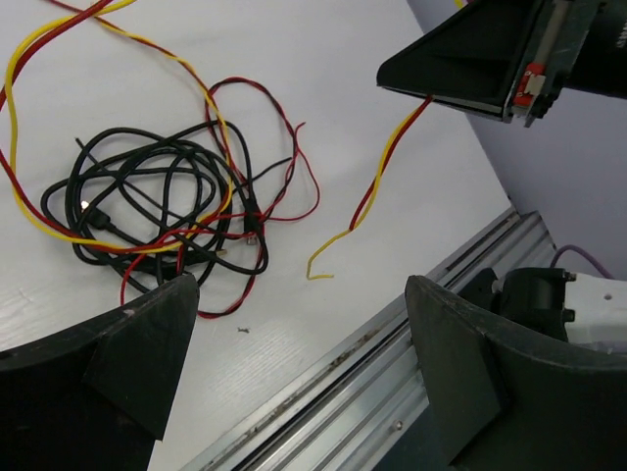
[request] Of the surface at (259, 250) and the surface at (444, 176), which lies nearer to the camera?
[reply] The surface at (259, 250)
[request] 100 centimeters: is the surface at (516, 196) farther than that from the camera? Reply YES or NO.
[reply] NO
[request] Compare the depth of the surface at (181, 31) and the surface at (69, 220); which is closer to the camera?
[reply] The surface at (69, 220)
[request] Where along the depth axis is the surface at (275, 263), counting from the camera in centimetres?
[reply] ~41 centimeters
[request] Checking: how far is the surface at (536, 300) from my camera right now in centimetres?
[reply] ~41 centimeters
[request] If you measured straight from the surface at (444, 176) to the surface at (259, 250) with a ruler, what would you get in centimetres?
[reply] ~34 centimeters
